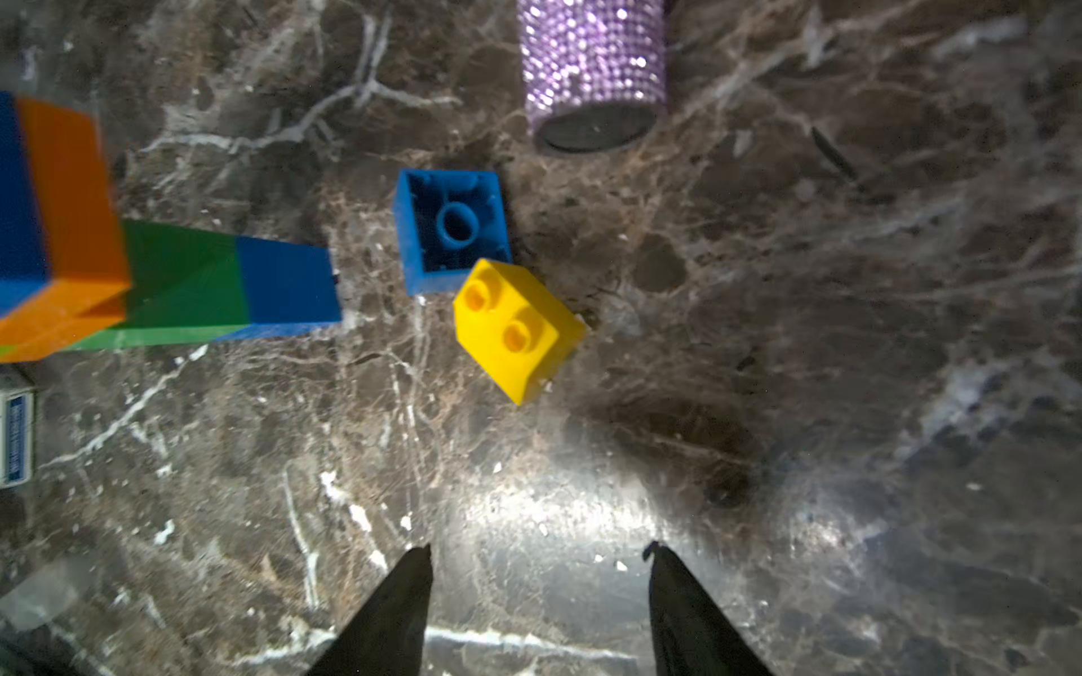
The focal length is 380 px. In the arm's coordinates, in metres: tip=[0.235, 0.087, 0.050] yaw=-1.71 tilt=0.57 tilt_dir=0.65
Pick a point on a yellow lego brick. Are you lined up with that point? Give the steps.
Yellow lego brick: pixel (516, 329)
Spot straight below the gripper: (588, 493)
Offset right in the picture ≈ -0.013 m
Offset up in the picture ≈ 0.054 m
Picture right, in the arm's axes = (cos(yaw), sin(yaw)) = (cos(-1.71), sin(-1.71)) = (-0.139, -0.990)
Picture up, in the arm's axes = (-sin(yaw), cos(yaw)) = (0.990, -0.139)
Move = offset right × picture right + offset up × picture up = -0.013 × (-0.139, -0.990) + 0.054 × (0.990, -0.139) = (0.055, 0.005) m
New position = tip + move = (0.235, 0.087) + (0.055, 0.005) = (0.290, 0.092) m
Length of the move = √(0.055² + 0.005²) = 0.055 m
Lined up (within 0.02 m)? 0.055 ≥ 0.02, so no
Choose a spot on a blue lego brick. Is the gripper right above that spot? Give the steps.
Blue lego brick: pixel (448, 205)
Spot straight below the gripper: (588, 493)
Offset right in the picture ≈ -0.043 m
Offset up in the picture ≈ 0.092 m
Picture right, in the arm's axes = (cos(yaw), sin(yaw)) = (cos(-1.71), sin(-1.71)) = (-0.139, -0.990)
Picture up, in the arm's axes = (-sin(yaw), cos(yaw)) = (0.990, -0.139)
Move = offset right × picture right + offset up × picture up = -0.043 × (-0.139, -0.990) + 0.092 × (0.990, -0.139) = (0.097, 0.030) m
New position = tip + move = (0.235, 0.087) + (0.097, 0.030) = (0.332, 0.117) m
Length of the move = √(0.097² + 0.030²) = 0.102 m
Lined up (within 0.02 m)? 0.102 ≥ 0.02, so no
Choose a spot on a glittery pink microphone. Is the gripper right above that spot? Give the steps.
Glittery pink microphone: pixel (592, 43)
Spot straight below the gripper: (588, 493)
Offset right in the picture ≈ 0.010 m
Offset up in the picture ≈ 0.116 m
Picture right, in the arm's axes = (cos(yaw), sin(yaw)) = (cos(-1.71), sin(-1.71)) = (-0.139, -0.990)
Picture up, in the arm's axes = (-sin(yaw), cos(yaw)) = (0.990, -0.139)
Move = offset right × picture right + offset up × picture up = 0.010 × (-0.139, -0.990) + 0.116 × (0.990, -0.139) = (0.113, -0.026) m
New position = tip + move = (0.235, 0.087) + (0.113, -0.026) = (0.348, 0.061) m
Length of the move = √(0.113² + (-0.026)²) = 0.116 m
Lined up (within 0.02 m)? 0.116 ≥ 0.02, so no
